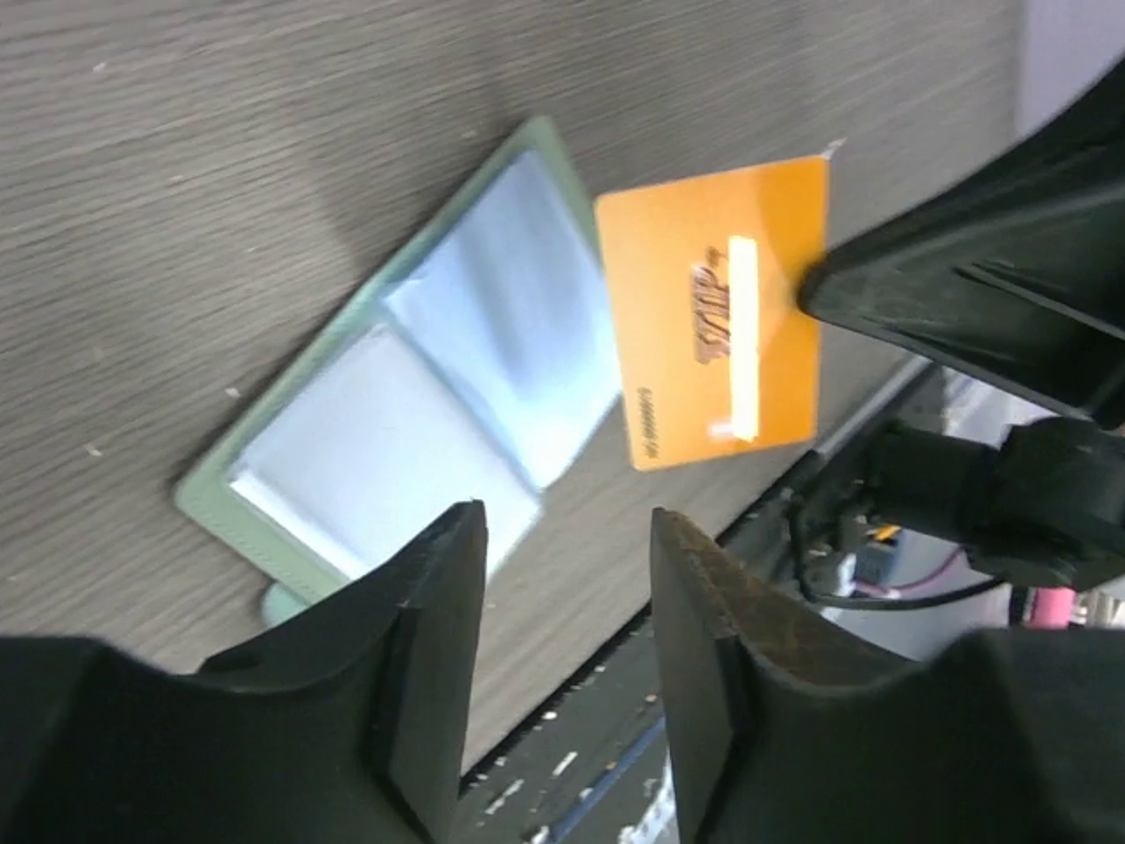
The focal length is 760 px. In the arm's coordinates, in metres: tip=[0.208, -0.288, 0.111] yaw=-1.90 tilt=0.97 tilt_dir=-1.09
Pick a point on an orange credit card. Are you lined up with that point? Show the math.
Orange credit card: pixel (711, 238)
Spot straight below the gripper: (331, 435)
Offset right in the picture ≈ 0.052 m
Offset up in the picture ≈ 0.054 m
Picture right, in the arm's axes = (cos(yaw), sin(yaw)) = (cos(-1.90), sin(-1.90)) = (-0.323, -0.946)
Picture up, in the arm's axes = (-sin(yaw), cos(yaw)) = (0.946, -0.323)
Move = offset right × picture right + offset up × picture up = 0.052 × (-0.323, -0.946) + 0.054 × (0.946, -0.323) = (0.034, -0.067) m
Target = tip + move = (0.208, -0.288) + (0.034, -0.067) = (0.242, -0.355) m
Length of the move = √(0.034² + (-0.067)²) = 0.075 m
Lined up (within 0.02 m)? 0.075 ≥ 0.02, so no
